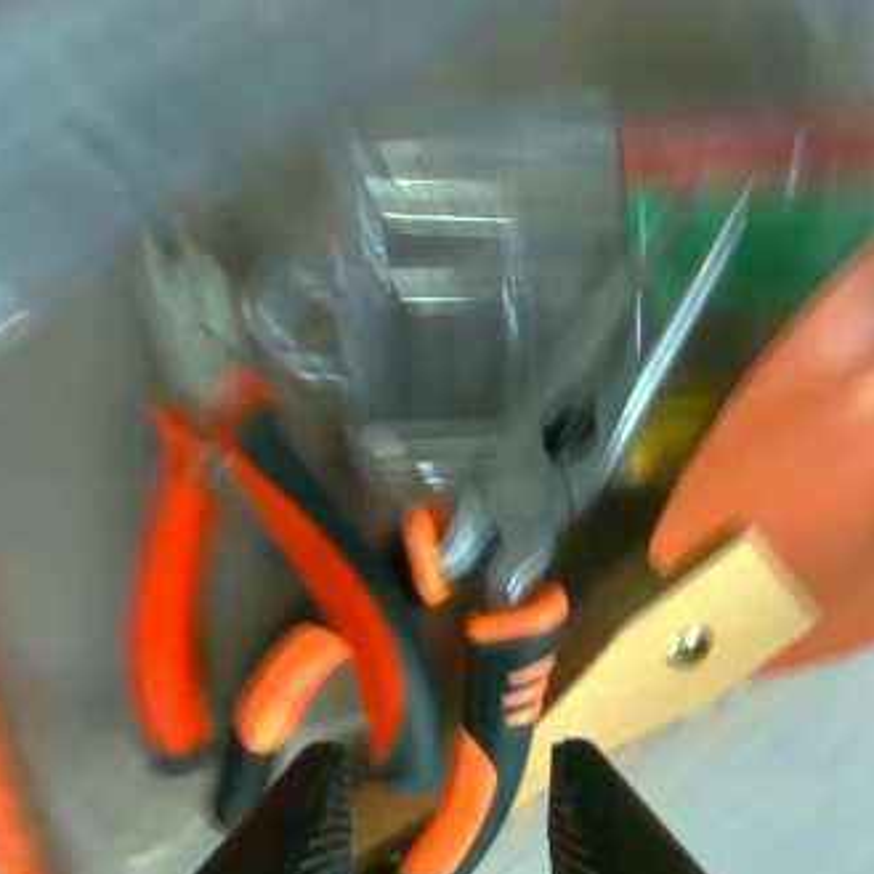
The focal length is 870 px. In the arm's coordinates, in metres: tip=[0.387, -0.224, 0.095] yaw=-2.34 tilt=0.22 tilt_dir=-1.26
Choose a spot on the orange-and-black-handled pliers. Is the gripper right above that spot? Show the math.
Orange-and-black-handled pliers: at (237, 439)
Spot straight below the gripper: (413, 567)
Offset right in the picture: about -0.032 m
Offset up in the picture: about 0.022 m
Picture right, in the arm's axes = (cos(yaw), sin(yaw)) = (cos(-2.34), sin(-2.34)) = (-0.696, -0.718)
Picture up, in the arm's axes = (-sin(yaw), cos(yaw)) = (0.718, -0.696)
Move = offset right * picture right + offset up * picture up = -0.032 * (-0.696, -0.718) + 0.022 * (0.718, -0.696) = (0.038, 0.008) m
Goal = tip + move = (0.387, -0.224) + (0.038, 0.008) = (0.425, -0.216) m
Length of the move = sqrt(0.038^2 + 0.008^2) = 0.039 m
Lined up (within 0.02 m)? 0.039 >= 0.02, so no
